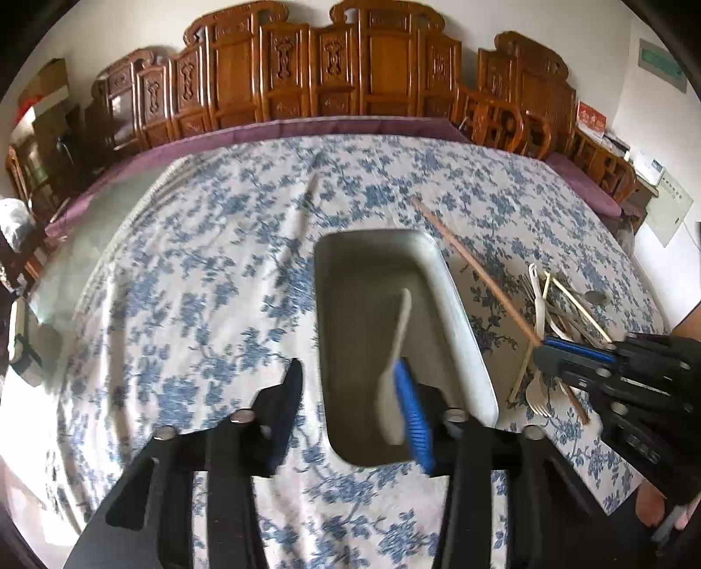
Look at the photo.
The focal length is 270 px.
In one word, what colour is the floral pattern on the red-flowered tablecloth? Blue
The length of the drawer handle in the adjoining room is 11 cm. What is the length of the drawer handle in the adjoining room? The drawer handle in the adjoining room is 11 cm long.
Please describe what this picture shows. A robotic gripper is positioned above a table with a floral cloth, on which a metal tray holding a pale spoon rests beside a group of utensils, with carved wooden seating behind.
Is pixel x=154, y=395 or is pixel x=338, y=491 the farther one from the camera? Between pixel x=154, y=395 and pixel x=338, y=491, the more distant from the lens is pixel x=154, y=395.
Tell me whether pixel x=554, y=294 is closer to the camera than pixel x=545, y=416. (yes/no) no
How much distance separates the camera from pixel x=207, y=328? The estimated depth of pixel x=207, y=328 from the camera is 10.0 inches.
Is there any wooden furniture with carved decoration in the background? Yes, there is.
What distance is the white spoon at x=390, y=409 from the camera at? The white spoon at x=390, y=409 sits 8.3 inches from the camera.
